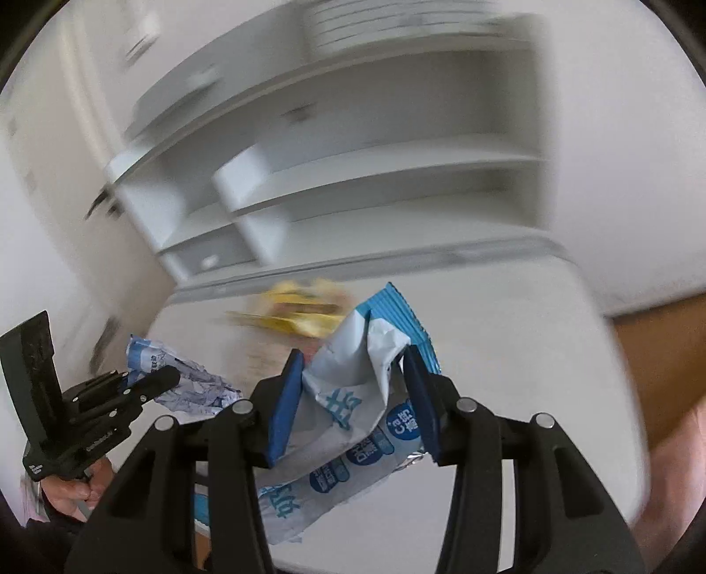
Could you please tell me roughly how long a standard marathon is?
About 42.2 kilometres.
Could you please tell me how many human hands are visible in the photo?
One hand is visible, at the lower left.
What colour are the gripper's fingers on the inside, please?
The inner surfaces of the gripper's fingers are blue.
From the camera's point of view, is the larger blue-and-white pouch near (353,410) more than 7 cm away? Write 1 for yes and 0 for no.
1
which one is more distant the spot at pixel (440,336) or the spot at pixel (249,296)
spot at pixel (249,296)
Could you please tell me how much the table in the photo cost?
I'm sorry, but the photo can't show what the table cost.
